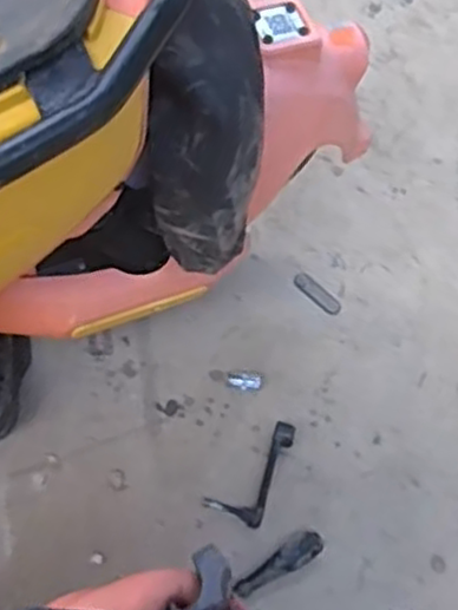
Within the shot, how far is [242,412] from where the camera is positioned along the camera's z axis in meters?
0.983

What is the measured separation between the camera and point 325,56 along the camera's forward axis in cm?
72.6

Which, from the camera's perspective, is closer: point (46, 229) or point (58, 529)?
point (46, 229)

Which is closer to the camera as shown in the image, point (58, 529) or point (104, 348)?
point (58, 529)

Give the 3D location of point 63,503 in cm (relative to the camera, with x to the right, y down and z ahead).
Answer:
(-18.7, 22.2, 90.5)

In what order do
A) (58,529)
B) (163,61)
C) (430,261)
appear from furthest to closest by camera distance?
(430,261), (58,529), (163,61)

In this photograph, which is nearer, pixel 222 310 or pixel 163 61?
pixel 163 61

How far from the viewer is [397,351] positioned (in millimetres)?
1048

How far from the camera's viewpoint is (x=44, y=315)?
70.8cm

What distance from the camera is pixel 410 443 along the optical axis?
3.288 ft

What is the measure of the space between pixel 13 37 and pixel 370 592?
740 mm

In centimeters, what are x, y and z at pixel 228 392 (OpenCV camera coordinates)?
(-0.2, 10.5, 99.1)

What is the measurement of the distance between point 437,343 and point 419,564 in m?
0.273

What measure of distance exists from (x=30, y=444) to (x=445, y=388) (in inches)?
20.15

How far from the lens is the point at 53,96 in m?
0.391

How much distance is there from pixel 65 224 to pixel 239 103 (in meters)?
0.143

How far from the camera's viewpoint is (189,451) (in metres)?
0.952

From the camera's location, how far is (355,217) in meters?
1.130

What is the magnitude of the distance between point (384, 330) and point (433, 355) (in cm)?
6.7

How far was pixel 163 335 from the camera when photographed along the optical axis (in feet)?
3.334

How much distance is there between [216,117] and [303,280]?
580 mm

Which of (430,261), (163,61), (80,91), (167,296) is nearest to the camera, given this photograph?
(80,91)

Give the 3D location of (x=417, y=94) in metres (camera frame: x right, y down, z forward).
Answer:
(0.285, -0.321, 1.247)
